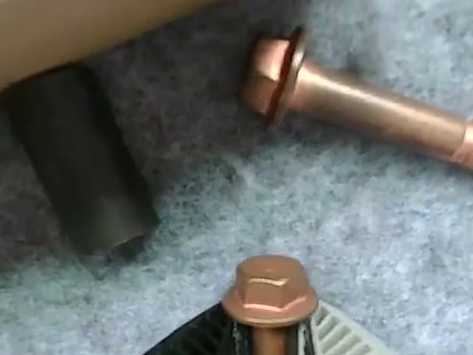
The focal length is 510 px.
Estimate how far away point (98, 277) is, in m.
0.107
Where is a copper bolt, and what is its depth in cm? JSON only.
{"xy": [270, 297], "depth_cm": 10.4}
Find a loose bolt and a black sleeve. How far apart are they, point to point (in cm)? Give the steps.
Loose bolt: at (407, 117), depth ≈ 9.5 cm
Black sleeve: at (78, 174), depth ≈ 8.7 cm
Difference across the image ≈ 5.9 cm
Depth difference = 9.5 - 8.7 = 0.8 cm
Distance = sqrt(difference across the image^2 + depth difference^2) = sqrt(5.9^2 + 0.8^2) = 6.0 cm
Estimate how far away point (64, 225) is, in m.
0.091
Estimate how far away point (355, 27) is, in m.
0.097
